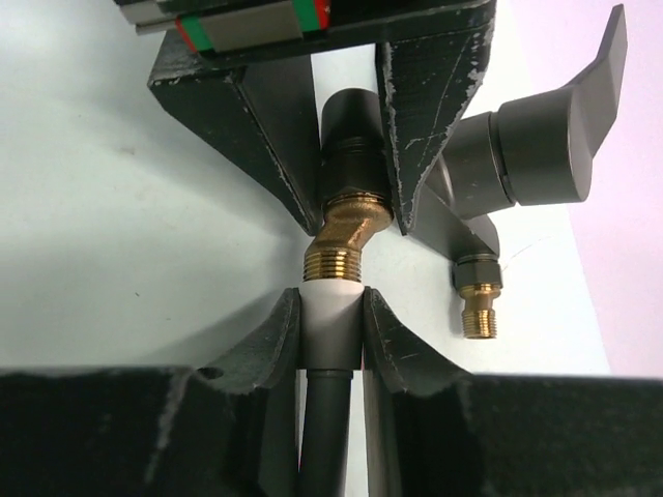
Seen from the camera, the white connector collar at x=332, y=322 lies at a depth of 12.5 centimetres.
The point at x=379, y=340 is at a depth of 9.5 centimetres.
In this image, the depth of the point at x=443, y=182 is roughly 21.0 centimetres.
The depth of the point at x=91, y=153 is 12.5 centimetres.
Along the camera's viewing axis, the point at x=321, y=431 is 11.5 centimetres out.
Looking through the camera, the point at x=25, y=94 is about 11.5 centimetres away.
